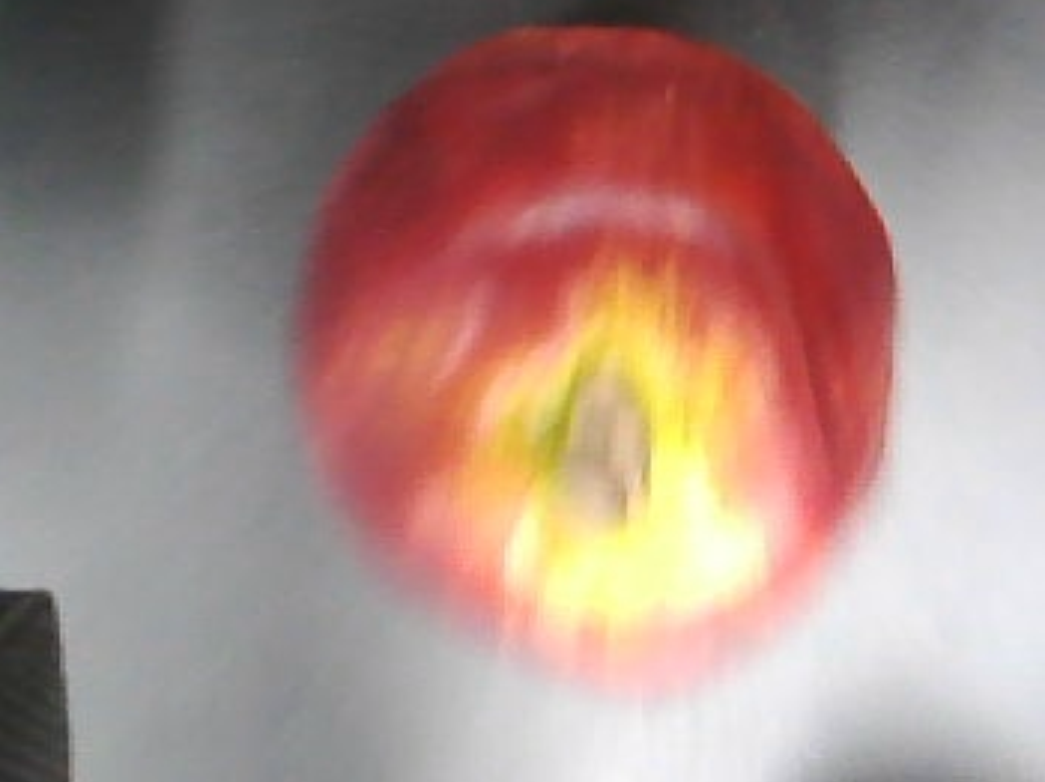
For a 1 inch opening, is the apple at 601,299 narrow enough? No.
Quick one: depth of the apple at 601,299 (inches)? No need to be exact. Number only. 6
